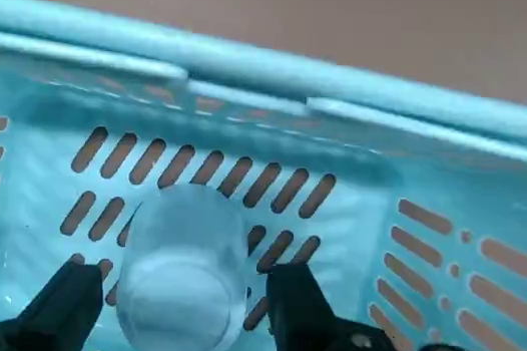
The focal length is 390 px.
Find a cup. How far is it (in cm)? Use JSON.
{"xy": [182, 278], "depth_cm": 15.8}
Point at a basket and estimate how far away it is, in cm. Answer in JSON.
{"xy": [219, 70], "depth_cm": 9.0}
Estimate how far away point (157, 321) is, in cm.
16.0
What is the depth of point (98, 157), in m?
0.239
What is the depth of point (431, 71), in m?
0.241
